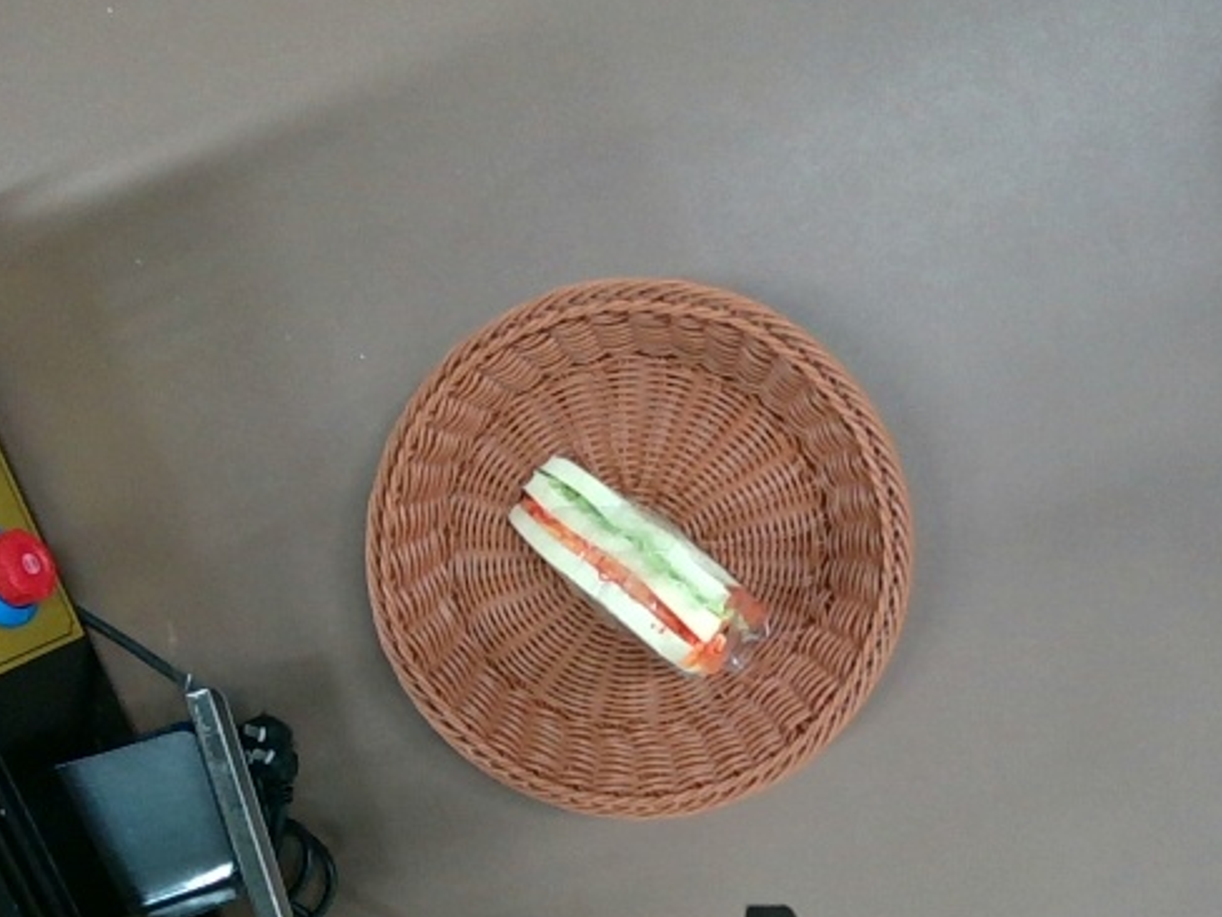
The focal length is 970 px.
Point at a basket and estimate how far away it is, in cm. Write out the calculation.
Position in the image: (462, 657)
Edge pixels: (366, 547), (912, 547)
Size in pixels = 912 - 366 = 546 px
True size ~ 29.2 cm
Distance from the camera = focal length * true size / size in pixels = 970 * 29.2 / 546 = 51.9 cm
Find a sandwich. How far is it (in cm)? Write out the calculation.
Position in the image: (637, 564)
Edge pixels: (528, 479), (734, 647)
Size in pixels = sqrt((734 - 528)**2 + (647 - 479)**2) = 266 px
True size ~ 14.0 cm
Distance from the camera = focal length * true size / size in pixels = 970 * 14.0 / 266 = 51.1 cm
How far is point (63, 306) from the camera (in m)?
0.560
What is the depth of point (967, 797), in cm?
60.1
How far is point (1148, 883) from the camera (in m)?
0.609
